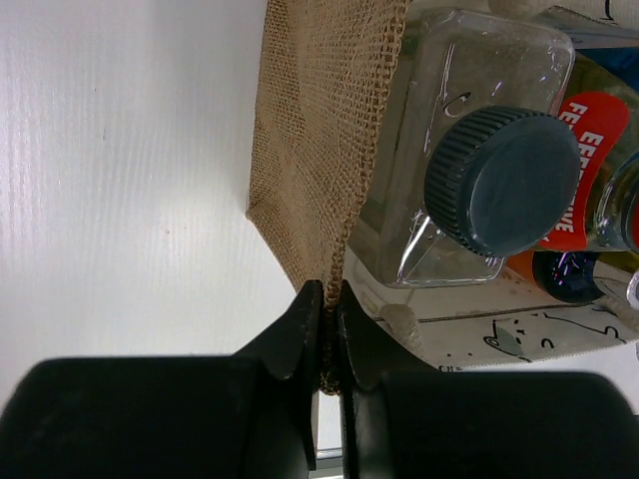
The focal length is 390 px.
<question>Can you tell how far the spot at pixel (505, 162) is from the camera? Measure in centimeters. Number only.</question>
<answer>8.4</answer>
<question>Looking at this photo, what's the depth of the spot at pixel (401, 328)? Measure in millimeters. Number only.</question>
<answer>151</answer>
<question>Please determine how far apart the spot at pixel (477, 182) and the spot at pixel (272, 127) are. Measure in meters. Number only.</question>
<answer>0.145</answer>
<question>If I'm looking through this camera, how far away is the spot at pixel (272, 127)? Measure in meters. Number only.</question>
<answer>0.207</answer>
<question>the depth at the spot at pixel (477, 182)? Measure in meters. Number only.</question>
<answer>0.084</answer>
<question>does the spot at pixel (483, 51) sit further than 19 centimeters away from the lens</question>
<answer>No.</answer>
